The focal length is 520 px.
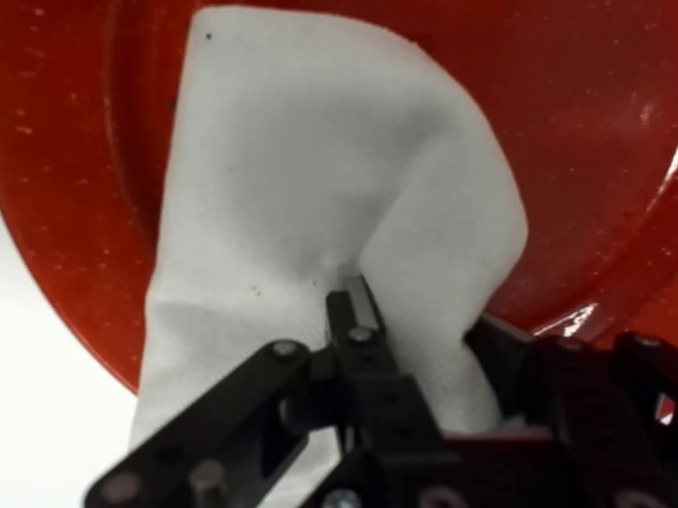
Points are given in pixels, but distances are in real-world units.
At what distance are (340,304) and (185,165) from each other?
6.3 cm

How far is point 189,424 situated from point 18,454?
18.1cm

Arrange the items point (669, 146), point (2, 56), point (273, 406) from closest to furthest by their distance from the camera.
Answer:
point (273, 406) < point (2, 56) < point (669, 146)

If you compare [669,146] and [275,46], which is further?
[669,146]

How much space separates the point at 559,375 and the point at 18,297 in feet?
0.62

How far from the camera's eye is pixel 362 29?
0.15 m

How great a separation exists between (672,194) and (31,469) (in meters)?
0.28

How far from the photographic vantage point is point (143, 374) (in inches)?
6.34

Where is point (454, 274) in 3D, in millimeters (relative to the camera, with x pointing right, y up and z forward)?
(32, -6, 145)

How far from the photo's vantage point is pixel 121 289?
0.539ft

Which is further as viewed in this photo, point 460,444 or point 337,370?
point 337,370

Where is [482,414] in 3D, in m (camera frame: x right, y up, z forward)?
(0.035, -0.039, 0.129)

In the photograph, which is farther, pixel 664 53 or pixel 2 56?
pixel 664 53

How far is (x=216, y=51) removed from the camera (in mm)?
146

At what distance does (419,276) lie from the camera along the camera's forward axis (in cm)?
14.7

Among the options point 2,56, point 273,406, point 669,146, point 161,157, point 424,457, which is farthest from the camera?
point 669,146

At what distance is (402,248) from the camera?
15.0 centimetres

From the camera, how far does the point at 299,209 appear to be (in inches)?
6.29

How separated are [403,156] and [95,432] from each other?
178 mm

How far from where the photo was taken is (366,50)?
14.8cm

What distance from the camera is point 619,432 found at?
88 millimetres

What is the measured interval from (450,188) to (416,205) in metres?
0.01

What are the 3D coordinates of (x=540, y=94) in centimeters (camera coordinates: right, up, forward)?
(6.6, 5.2, 17.5)
